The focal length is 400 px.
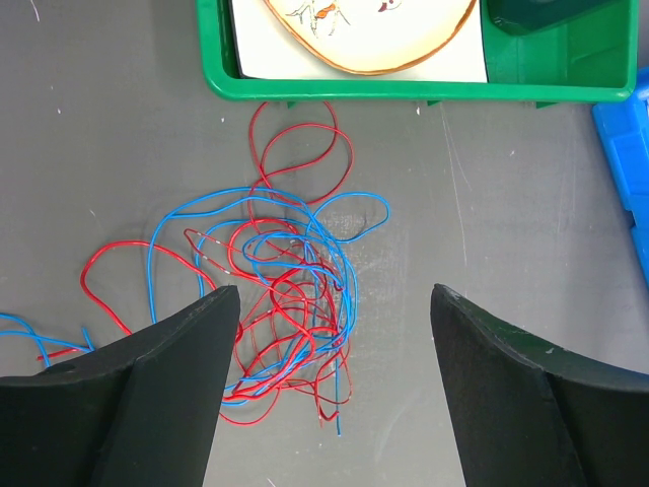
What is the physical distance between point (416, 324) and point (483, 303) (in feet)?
0.257

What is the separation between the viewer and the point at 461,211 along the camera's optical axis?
1.232 ft

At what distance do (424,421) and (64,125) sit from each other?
39.1 cm

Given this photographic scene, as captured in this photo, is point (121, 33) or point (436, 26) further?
point (436, 26)

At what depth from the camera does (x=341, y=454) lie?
0.359 m

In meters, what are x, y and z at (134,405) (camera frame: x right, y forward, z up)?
(-0.037, 0.074, -0.030)

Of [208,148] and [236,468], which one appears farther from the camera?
[236,468]

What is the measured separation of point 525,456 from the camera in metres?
0.074

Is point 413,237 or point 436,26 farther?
point 413,237

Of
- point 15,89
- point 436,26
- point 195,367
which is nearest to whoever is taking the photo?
point 195,367

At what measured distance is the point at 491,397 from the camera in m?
0.091

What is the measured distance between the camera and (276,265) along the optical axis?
318 millimetres

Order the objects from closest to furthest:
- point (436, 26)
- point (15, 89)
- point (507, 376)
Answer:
point (507, 376) < point (15, 89) < point (436, 26)

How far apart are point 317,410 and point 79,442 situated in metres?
0.309

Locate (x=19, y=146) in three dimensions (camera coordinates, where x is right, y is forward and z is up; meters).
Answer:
(-0.200, 0.253, 0.063)

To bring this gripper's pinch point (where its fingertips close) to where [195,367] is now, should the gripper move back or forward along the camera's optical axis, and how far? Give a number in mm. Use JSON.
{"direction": "back", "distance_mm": 45}

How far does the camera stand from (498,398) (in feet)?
0.284

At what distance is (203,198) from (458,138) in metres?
0.234

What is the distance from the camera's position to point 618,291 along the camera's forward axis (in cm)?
46.2

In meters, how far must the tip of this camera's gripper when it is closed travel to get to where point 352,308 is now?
0.197

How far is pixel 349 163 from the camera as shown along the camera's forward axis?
332mm

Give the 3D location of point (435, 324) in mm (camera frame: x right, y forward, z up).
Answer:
(37, 140, -28)

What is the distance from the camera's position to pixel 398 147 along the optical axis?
345 mm

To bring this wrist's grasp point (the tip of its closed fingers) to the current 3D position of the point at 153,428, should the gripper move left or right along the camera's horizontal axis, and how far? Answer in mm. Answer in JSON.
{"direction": "left", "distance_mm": 37}

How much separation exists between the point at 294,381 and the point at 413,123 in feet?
0.808

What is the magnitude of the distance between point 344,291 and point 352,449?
6.03 inches

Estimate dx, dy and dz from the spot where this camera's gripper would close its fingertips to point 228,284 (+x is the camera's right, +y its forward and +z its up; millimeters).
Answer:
(-80, 159, -12)
